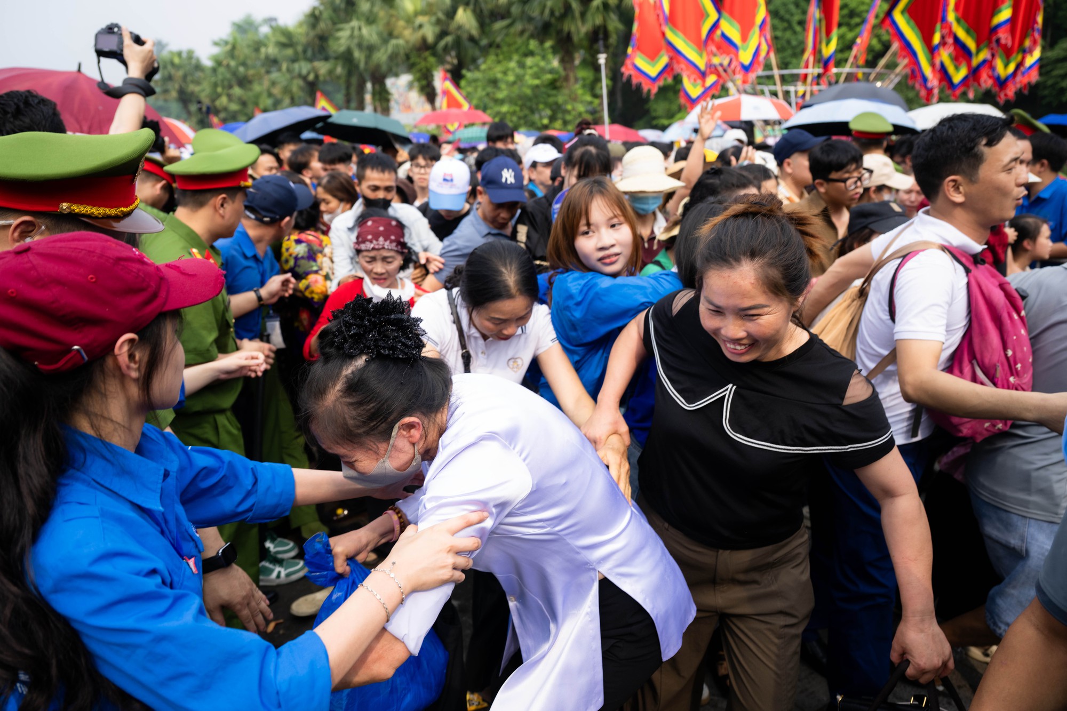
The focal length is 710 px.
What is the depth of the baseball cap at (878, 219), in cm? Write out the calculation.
Edges: (848, 224), (910, 218)
Physical size ≈ 20.5 cm
Apparent size = √((910 - 848)² + (224 - 218)²) = 62 px
Depth = focal length × physical size / apparent size = 710 × 20.5 / 62 = 234.8 cm
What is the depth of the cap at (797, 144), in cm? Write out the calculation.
Edges: (776, 160), (823, 137)
Physical size ≈ 23.3 cm
Apparent size = √((823 - 776)² + (160 - 137)²) = 52 px
Depth = focal length × physical size / apparent size = 710 × 23.3 / 52 = 318.1 cm
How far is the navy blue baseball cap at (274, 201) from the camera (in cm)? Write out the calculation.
Edges: (244, 201), (313, 201)
Physical size ≈ 23.9 cm
Apparent size = 313 - 244 = 69 px
Depth = focal length × physical size / apparent size = 710 × 23.9 / 69 = 245.9 cm
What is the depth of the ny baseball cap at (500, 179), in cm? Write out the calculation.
Edges: (502, 155), (502, 203)
Physical size ≈ 17.9 cm
Apparent size = 203 - 155 = 48 px
Depth = focal length × physical size / apparent size = 710 × 17.9 / 48 = 264.8 cm
